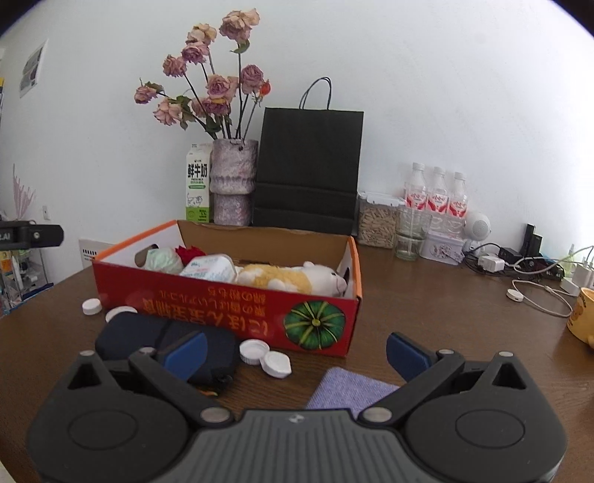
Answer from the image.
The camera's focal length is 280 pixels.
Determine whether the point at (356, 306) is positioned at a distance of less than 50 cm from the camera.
Yes
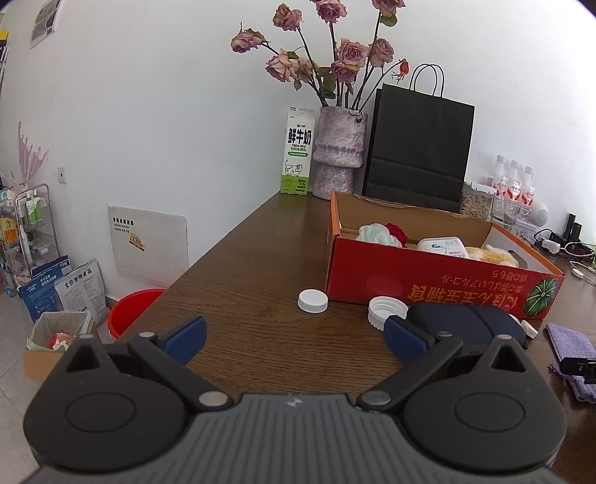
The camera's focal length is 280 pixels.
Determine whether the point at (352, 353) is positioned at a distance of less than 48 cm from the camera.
Yes
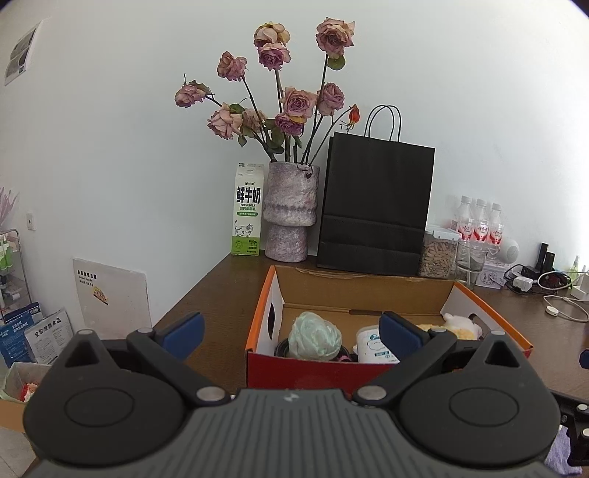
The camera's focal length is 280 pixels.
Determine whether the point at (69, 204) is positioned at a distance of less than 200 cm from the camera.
Yes
